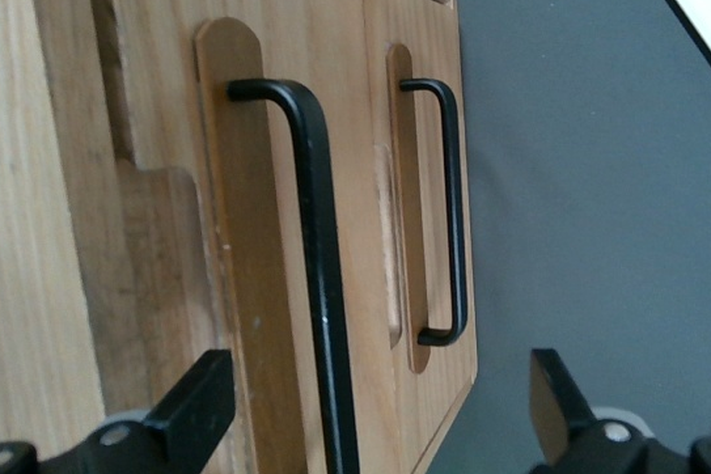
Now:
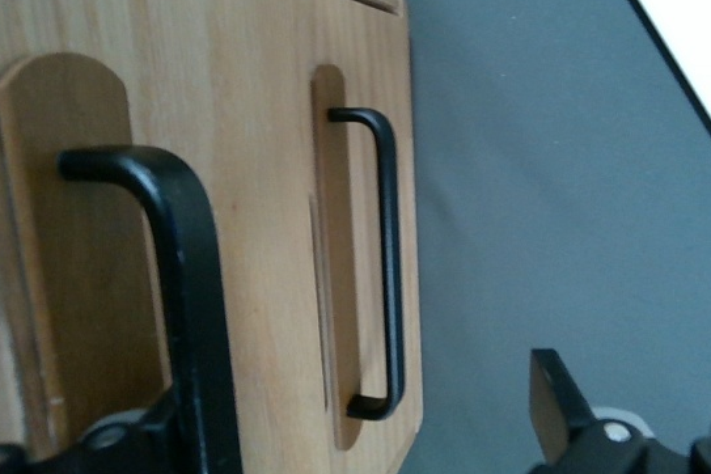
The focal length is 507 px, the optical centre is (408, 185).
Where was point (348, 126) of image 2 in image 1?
[415, 94]
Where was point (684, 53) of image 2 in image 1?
[706, 26]
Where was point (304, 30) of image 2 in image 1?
[380, 15]
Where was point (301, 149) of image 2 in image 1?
[380, 112]
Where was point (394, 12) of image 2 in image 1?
[446, 4]
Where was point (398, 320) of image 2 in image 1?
[461, 258]
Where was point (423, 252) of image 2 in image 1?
[475, 218]
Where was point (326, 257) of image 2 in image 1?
[400, 204]
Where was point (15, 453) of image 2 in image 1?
on the gripper
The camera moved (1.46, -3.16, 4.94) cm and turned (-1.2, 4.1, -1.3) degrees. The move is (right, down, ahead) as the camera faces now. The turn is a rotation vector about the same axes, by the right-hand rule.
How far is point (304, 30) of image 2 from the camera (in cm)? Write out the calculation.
Same point in image 1: (380, 15)
Lens distortion: small
Corrected for the turn = (380, 15) rotated by (1.2, -4.1, 1.3) degrees = (347, 1)
Disparity in x = 347 − 304 = 43 px
Pixels from centre = 347 − 408 = -61 px
Depth = (focal length × move right − pixels from centre × move ahead) ÷ disparity = (507 × 1.46 − (-61) × 4.94) ÷ 43 = (740.22 − (-301.34)) ÷ 43 = 1041.56 ÷ 43 = 24.2 cm
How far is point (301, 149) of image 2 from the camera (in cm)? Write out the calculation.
Same point in image 1: (380, 112)
Lens distortion: small
Corrected for the turn = (380, 112) rotated by (1.2, -4.1, 1.3) degrees = (345, 100)
Disparity in y = 100 − 149 = -49 px
Pixels from centre = 100 − 185 = -85 px
Depth = (focal length × move down − pixels from centre × move ahead) ÷ disparity = (507 × (-3.16) − (-85) × 4.94) ÷ (-49) = (-1602.12 − (-419.9)) ÷ (-49) = -1182.22 ÷ (-49) = 24.1 cm
